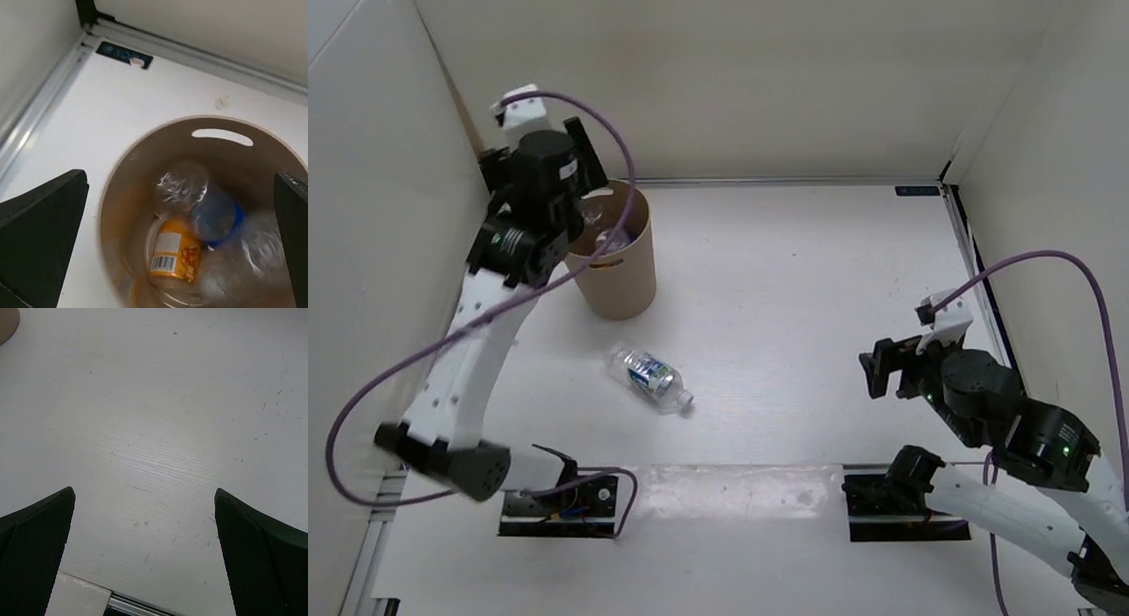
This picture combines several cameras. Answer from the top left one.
Is the target, the blue label at [215, 219], left or right of where the fingers are?
A: right
B: left
Answer: A
The orange bottle at [175, 251] left of the gripper?
A: Yes
B: No
Answer: A
Tell me how much farther the gripper must advance to line up with the bin at [121, 190].
A: 80 mm
B: 272 mm
C: 148 mm
Answer: A
Is the gripper to the left of the bin at [121, 190] in the image?
A: Yes
B: No
Answer: B
